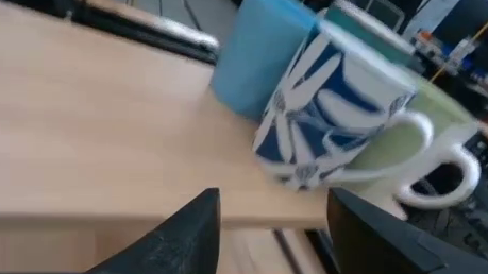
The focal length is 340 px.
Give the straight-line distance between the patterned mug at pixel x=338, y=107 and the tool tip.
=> It's 125 millimetres.
